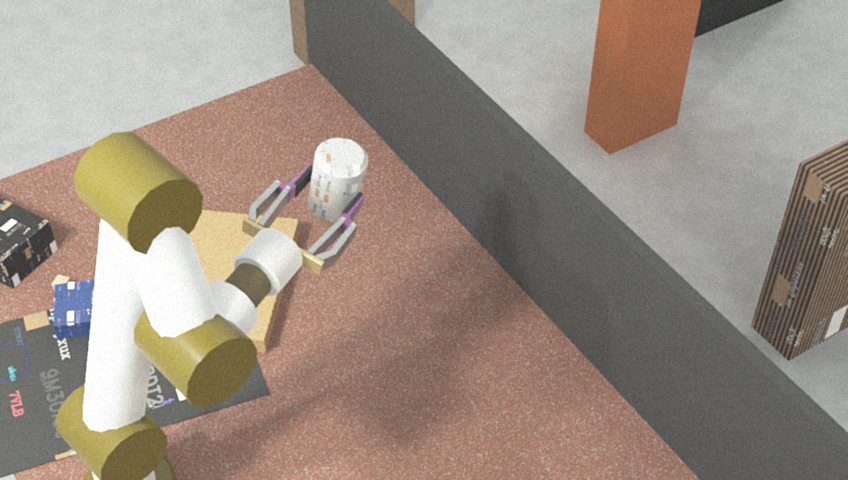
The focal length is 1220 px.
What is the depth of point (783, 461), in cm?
142.8
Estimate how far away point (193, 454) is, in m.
1.636
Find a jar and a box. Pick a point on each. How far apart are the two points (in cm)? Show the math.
Jar: at (335, 179), depth ≈ 147.0 cm
Box: at (73, 308), depth ≈ 177.3 cm
Offset in the image plane ≈ 43.9 cm
Depth offset = 177.3 - 147.0 = 30.3 cm
Total distance = sqrt(offset in the image plane^2 + depth offset^2) = sqrt(43.9^2 + 30.3^2) = 53.3 cm
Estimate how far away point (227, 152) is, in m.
2.064
